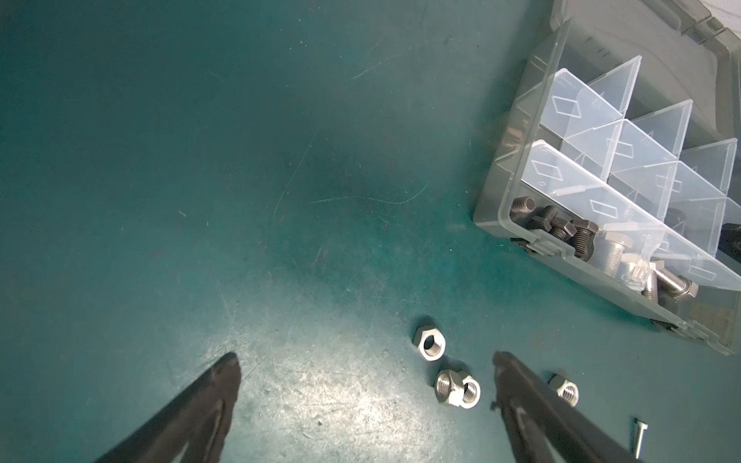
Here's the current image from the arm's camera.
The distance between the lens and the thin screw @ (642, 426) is 27.8 centimetres.
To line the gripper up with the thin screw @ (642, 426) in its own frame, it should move 29.7 centimetres right and 21.9 centimetres down.
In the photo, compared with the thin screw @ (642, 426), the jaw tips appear higher.
